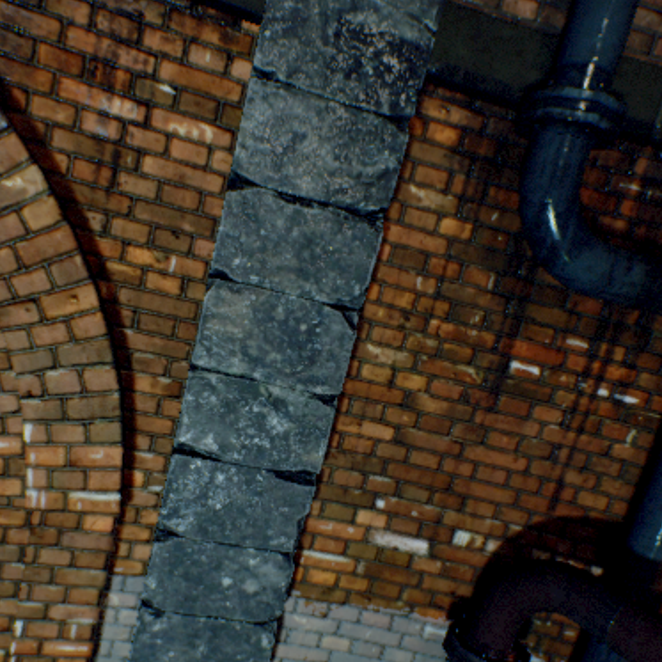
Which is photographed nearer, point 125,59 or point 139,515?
point 125,59

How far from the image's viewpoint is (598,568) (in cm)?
288

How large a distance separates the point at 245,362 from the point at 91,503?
0.92 meters

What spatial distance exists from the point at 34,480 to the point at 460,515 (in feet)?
6.65

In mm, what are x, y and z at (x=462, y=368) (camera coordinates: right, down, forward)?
(628, 197, 2782)

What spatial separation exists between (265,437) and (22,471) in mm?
1091

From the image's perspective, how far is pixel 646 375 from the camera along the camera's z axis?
9.21ft

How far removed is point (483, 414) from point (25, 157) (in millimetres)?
2256

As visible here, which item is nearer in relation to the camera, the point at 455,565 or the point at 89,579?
the point at 89,579

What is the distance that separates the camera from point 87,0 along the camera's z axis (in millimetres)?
2254

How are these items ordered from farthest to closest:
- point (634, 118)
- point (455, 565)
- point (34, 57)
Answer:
point (455, 565) → point (634, 118) → point (34, 57)

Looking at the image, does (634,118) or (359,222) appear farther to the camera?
(634,118)

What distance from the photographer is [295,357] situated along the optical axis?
2.46 metres

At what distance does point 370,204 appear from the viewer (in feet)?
8.03

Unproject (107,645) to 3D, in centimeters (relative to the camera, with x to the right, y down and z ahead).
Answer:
(-112, 158, 262)

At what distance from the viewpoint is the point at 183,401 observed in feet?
7.80

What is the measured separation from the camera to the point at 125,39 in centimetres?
232

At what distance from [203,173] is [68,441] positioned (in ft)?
4.16

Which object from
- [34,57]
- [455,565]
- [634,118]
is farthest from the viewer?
[455,565]

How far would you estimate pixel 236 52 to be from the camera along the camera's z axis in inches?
96.2

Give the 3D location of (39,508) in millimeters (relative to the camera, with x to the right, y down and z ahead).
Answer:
(-1263, 774, 2321)

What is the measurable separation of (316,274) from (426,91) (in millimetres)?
942

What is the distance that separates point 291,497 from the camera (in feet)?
8.32
